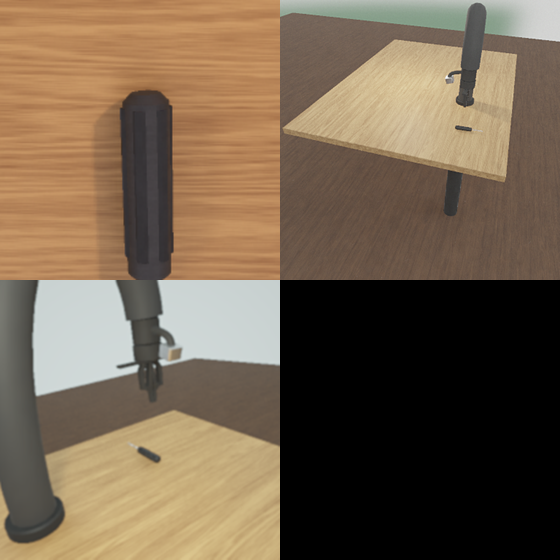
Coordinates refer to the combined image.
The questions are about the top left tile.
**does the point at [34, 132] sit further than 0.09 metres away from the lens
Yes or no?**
Yes.

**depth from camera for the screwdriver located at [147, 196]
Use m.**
That's 0.208 metres.

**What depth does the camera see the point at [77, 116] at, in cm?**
21.7 centimetres or so.

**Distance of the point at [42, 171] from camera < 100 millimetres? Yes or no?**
No.

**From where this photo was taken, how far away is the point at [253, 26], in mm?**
That's 214 millimetres.

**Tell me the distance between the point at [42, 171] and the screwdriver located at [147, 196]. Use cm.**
Best guess: 4.2 centimetres.

